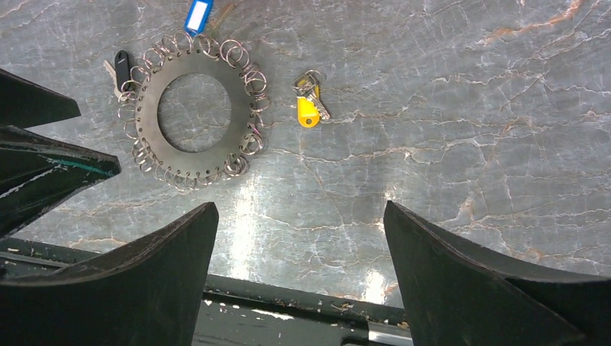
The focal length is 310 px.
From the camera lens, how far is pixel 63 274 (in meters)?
0.07

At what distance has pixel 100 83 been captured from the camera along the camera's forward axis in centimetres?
35.3

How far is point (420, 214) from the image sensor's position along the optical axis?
0.990 feet

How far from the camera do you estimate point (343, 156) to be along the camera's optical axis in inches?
12.29

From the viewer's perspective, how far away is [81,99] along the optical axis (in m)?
0.36

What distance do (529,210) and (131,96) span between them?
0.43 metres

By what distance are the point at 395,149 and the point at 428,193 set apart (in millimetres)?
53

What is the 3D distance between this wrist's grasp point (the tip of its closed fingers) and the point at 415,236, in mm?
58

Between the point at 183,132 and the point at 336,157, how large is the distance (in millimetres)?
169

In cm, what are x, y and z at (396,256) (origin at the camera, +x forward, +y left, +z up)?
(13.1, -3.9, -3.5)

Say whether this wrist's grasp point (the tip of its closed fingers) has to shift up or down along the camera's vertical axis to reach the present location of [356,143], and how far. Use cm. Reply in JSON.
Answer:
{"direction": "up", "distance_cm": 4.8}

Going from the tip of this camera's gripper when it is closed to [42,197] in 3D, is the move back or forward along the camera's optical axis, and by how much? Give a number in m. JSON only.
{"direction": "forward", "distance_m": 0.027}

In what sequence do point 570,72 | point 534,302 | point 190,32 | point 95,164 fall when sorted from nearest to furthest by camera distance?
point 534,302
point 95,164
point 570,72
point 190,32

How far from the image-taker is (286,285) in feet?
1.06

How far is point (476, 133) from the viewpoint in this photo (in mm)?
292

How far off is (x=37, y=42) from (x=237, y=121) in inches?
10.65

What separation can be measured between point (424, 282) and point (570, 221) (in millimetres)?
272

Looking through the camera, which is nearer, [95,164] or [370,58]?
[95,164]

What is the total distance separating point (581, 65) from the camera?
278 mm

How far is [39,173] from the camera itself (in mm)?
168

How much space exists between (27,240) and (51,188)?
28.3 centimetres

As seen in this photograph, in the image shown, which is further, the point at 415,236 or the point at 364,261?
the point at 364,261

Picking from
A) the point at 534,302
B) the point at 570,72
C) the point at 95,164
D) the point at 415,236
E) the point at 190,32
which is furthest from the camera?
the point at 190,32

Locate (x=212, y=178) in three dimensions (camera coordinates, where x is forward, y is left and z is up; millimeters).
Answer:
(334, 98, -5)

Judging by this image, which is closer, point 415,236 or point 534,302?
point 534,302

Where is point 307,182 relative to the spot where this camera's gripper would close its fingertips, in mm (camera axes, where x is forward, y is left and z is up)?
(169, -5, 8)

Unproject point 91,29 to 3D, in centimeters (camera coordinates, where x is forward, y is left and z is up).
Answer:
(35.4, 24.4, 16.6)
